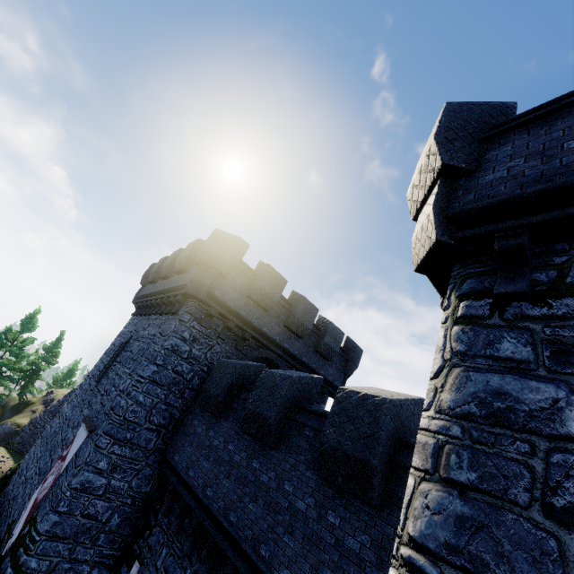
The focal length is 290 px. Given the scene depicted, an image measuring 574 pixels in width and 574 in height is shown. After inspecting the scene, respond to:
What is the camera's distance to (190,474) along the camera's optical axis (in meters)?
8.88

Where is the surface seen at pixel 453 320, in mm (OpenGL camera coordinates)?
(2210, -447, -3812)

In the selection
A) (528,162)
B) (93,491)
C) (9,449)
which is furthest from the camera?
(9,449)

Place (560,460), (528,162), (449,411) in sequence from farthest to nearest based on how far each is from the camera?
(528,162) → (449,411) → (560,460)

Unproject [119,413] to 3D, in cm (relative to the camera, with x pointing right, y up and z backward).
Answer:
(-591, -445, -1013)

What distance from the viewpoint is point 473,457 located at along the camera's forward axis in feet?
9.13

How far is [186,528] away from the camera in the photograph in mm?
8359

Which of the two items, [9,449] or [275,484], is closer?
[275,484]

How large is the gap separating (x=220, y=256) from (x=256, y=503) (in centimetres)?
861

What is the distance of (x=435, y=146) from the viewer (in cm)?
482

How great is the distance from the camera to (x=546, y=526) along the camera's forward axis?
2.23 meters

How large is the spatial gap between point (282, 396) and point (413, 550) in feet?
16.6

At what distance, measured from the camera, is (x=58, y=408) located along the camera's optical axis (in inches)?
1214

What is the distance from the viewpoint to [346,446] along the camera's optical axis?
5520mm

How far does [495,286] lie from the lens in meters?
3.50

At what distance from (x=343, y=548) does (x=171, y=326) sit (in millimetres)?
9356

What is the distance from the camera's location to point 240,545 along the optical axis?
6258 mm

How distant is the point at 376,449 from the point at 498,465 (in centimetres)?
281

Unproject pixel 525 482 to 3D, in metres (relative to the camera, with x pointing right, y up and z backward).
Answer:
(2.04, -1.67, -2.45)

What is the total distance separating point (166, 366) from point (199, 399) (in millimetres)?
1831

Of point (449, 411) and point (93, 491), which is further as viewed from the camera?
point (93, 491)

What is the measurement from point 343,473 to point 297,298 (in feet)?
32.8

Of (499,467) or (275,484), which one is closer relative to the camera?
(499,467)
